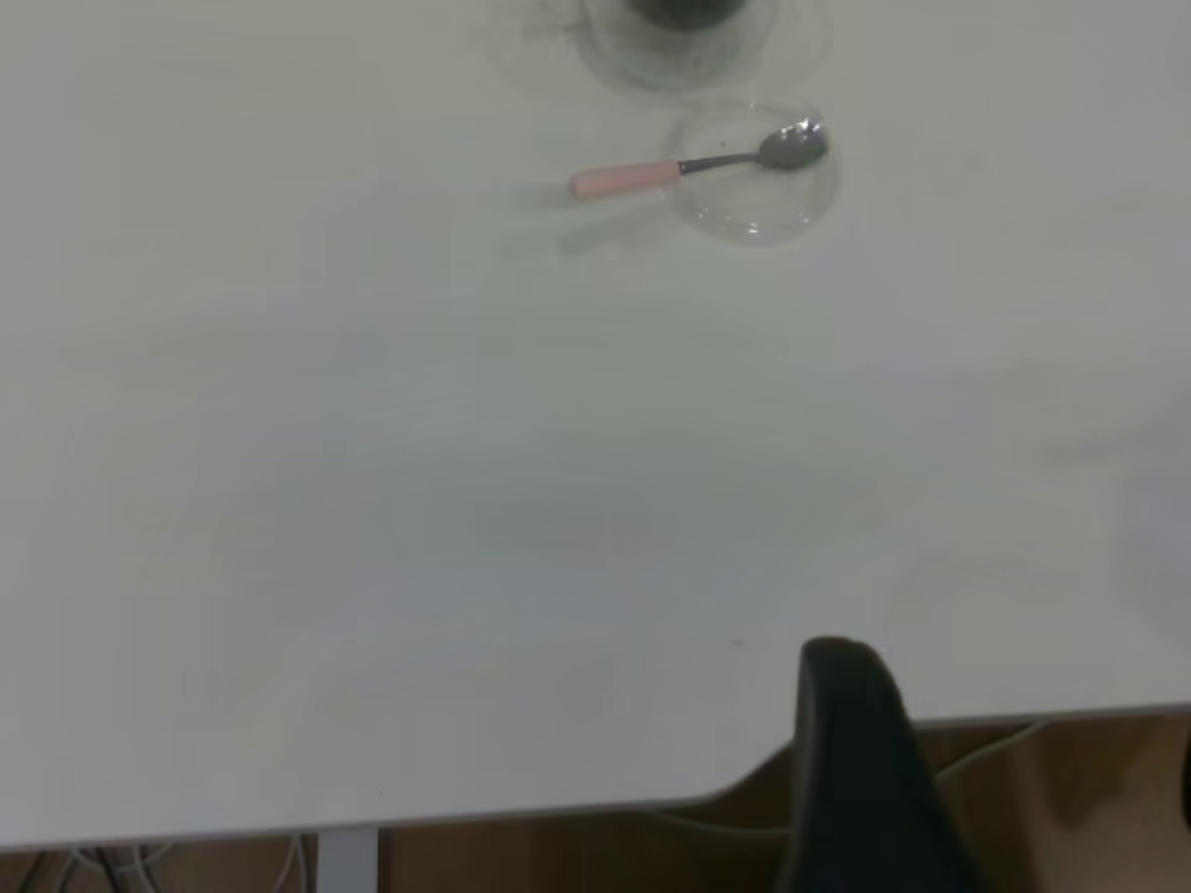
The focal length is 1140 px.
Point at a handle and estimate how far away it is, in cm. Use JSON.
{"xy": [626, 177], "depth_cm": 58.3}
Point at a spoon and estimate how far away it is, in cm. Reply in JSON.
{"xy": [795, 147], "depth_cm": 59.1}
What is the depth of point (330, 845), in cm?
112.7
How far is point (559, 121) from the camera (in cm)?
59.7
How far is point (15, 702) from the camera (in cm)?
46.1
